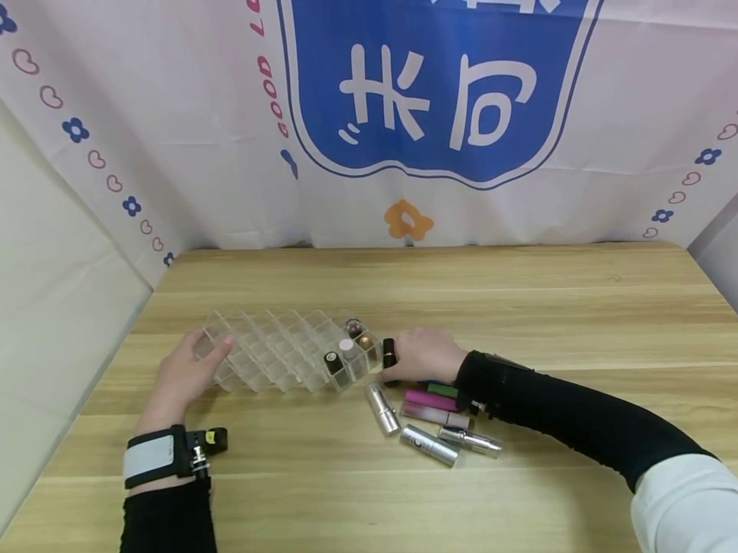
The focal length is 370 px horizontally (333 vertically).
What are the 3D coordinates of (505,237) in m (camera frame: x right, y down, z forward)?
(0.267, -0.086, 0.694)

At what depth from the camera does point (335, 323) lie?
54.9 cm

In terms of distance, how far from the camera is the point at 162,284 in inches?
28.34

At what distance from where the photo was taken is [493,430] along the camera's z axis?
465mm

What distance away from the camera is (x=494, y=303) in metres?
0.609

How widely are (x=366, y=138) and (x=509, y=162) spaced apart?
8.89 inches

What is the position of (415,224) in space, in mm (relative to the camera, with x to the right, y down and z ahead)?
(87, -108, 681)

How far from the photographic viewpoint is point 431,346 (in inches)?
17.95

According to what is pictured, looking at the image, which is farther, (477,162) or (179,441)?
(477,162)

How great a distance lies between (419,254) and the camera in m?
0.719

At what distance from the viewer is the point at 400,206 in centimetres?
66.0

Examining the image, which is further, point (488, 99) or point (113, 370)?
point (113, 370)

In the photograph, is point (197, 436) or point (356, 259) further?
point (356, 259)

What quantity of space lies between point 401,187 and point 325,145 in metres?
0.141

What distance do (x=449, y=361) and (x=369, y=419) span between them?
0.153 metres

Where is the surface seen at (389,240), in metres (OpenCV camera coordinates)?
(0.041, -0.078, 0.726)

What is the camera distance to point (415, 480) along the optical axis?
1.445 feet

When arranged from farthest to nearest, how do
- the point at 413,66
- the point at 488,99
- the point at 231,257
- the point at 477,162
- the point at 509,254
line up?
the point at 231,257 > the point at 509,254 > the point at 477,162 > the point at 488,99 > the point at 413,66

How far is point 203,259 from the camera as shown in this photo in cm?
76.6

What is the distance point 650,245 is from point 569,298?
0.847 ft

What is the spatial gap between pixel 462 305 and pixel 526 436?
0.240 m

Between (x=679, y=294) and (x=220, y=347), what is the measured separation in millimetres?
746

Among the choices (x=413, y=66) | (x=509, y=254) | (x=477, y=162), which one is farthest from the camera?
(x=509, y=254)
